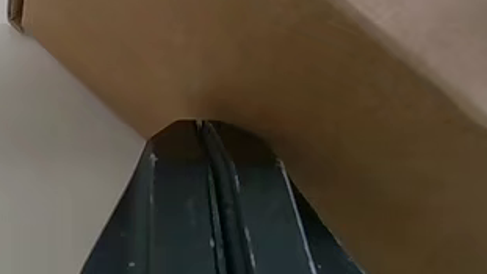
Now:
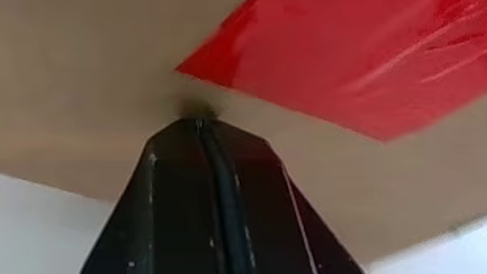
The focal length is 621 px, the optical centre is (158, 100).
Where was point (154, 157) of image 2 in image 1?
on the gripper
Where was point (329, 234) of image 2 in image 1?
on the gripper
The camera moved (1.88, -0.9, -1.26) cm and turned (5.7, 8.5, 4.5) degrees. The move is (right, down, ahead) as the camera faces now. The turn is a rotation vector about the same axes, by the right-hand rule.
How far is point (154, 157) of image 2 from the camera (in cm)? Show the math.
In image 1: it moves with the camera, so can't triangulate
Estimated depth ≈ 7.2 cm
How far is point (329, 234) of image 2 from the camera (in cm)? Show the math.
In image 1: it moves with the camera, so can't triangulate
Estimated depth ≈ 6.7 cm
